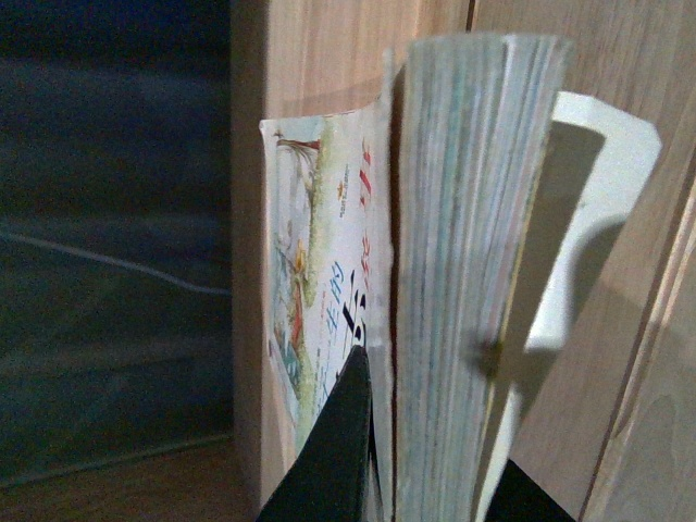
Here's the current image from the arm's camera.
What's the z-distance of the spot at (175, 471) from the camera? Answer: About 45 cm.
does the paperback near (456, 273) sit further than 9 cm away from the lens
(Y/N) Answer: N.
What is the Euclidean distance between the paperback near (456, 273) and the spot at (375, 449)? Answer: About 4 cm.
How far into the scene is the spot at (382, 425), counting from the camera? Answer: About 7 cm.
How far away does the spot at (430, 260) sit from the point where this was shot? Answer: About 6 cm.
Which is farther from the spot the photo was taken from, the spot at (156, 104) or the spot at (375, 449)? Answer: The spot at (156, 104).
